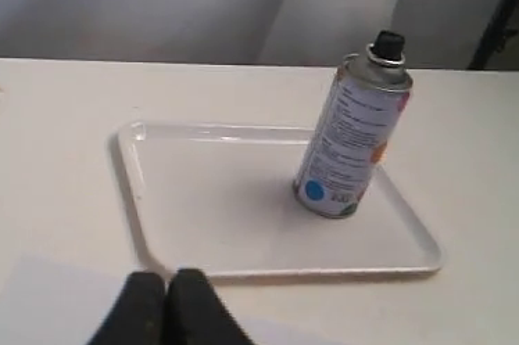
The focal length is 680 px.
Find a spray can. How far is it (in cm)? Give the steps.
Location: (369, 92)
Opposite edges: (321, 213), (393, 33)
Span in the image = √((393 - 321)² + (213 - 33)²) = 194 px
True span ≈ 16.3 cm
Depth = focal length × true span / span in the image = 680 × 16.3 / 194 = 57.1 cm
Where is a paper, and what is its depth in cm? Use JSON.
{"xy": [52, 305], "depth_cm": 46.8}
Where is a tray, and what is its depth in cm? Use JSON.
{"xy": [215, 208], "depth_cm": 58.3}
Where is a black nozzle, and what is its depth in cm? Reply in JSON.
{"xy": [389, 46], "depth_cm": 53.4}
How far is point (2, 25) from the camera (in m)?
0.832
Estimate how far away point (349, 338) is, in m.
0.497
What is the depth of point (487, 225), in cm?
64.1
